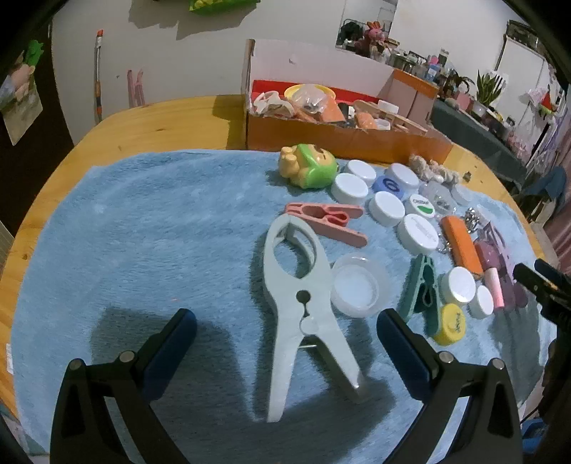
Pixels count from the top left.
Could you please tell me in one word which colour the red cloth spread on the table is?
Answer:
Blue
What's the distance from my viewpoint to point (403, 232)? In cm, please.
Answer:
Depth: 15.9 cm.
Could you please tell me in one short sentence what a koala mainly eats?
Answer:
A koala mainly eats eucalyptus leaves.
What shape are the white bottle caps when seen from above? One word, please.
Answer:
Round
the depth at the pale grey-white clamp located at (303, 296)? In cm, please.
Answer:
Maybe 11.0 cm.
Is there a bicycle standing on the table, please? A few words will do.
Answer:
No, there isn't.
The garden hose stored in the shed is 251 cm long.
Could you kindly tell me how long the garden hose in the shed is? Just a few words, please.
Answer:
251 cm
